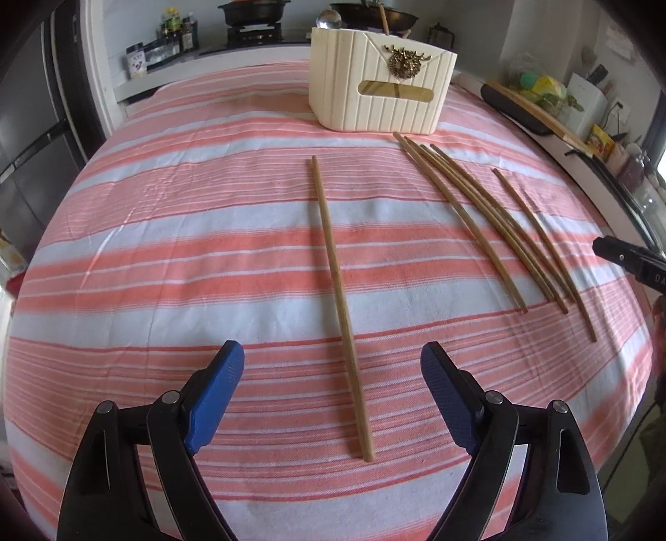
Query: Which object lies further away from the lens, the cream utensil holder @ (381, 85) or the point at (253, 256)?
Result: the cream utensil holder @ (381, 85)
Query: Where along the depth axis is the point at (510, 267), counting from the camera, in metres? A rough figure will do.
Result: 0.18 m
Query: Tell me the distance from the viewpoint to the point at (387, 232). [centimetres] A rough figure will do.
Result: 18 cm
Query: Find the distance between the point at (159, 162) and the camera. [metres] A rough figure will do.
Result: 0.22 m
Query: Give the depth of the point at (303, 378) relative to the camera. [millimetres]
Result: 122 mm
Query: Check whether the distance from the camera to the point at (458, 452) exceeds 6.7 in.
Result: no
